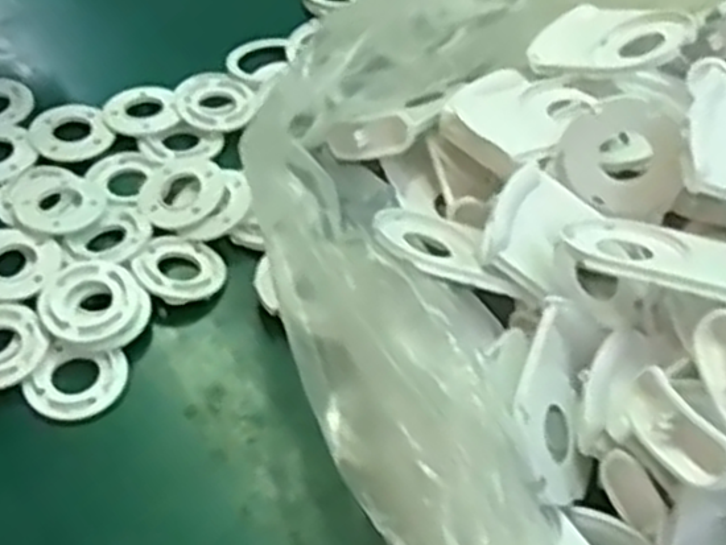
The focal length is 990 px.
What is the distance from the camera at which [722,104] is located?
0.434 meters

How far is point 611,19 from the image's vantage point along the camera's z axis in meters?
0.533

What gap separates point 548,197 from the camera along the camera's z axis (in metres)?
0.455

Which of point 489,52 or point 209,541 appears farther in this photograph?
point 489,52

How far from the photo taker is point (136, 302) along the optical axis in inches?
17.80

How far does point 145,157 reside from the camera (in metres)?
0.527

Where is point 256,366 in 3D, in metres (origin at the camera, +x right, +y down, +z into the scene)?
(-0.049, 0.043, 0.456)

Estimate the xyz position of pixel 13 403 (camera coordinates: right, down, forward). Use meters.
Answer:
(-0.151, 0.057, 0.429)

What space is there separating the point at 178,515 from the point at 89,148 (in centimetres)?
22.1

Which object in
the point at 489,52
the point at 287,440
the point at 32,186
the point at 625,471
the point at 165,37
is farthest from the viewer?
the point at 165,37

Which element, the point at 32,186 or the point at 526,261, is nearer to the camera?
the point at 526,261

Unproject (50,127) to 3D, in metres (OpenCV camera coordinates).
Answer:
(-0.172, -0.080, 0.542)

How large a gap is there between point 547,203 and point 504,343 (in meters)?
0.071

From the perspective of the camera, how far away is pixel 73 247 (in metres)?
0.487

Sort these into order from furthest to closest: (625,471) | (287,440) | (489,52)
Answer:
(489,52) → (287,440) → (625,471)

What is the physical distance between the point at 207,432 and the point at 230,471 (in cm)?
2.2

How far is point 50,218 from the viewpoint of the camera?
492 mm

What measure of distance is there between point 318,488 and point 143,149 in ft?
0.712

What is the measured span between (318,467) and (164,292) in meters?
0.112

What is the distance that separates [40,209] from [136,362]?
10.2 centimetres

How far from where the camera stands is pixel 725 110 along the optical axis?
433 mm

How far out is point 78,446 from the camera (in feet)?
1.381

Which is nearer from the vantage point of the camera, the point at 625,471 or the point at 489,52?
the point at 625,471
